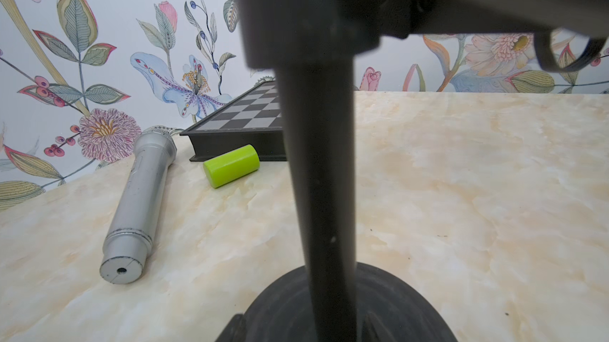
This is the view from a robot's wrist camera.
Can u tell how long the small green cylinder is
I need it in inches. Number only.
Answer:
2.4
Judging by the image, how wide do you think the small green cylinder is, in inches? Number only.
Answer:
1.1
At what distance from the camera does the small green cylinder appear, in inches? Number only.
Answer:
10.5
